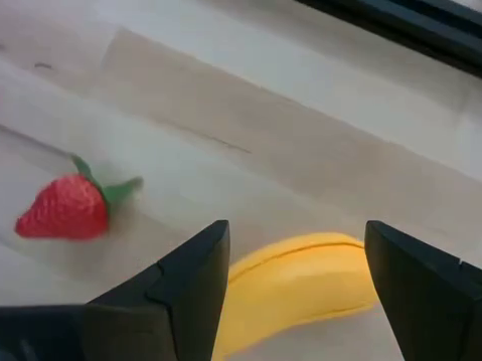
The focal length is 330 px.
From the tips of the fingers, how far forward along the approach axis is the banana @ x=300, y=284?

~0.023 m

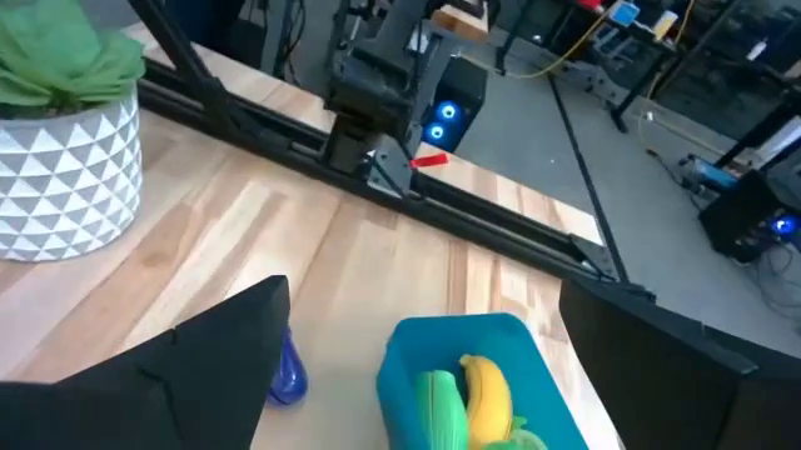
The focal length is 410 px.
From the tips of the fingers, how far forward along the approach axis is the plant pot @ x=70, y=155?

~0.160 m

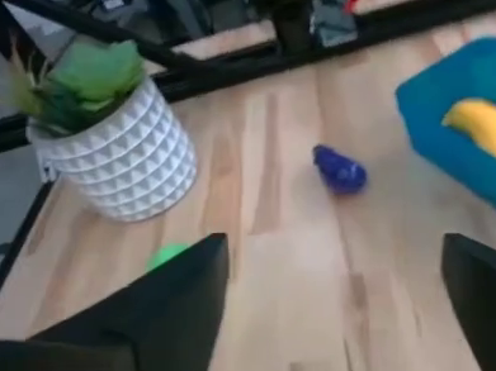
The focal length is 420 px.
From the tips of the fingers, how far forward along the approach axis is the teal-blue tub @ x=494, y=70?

~0.340 m

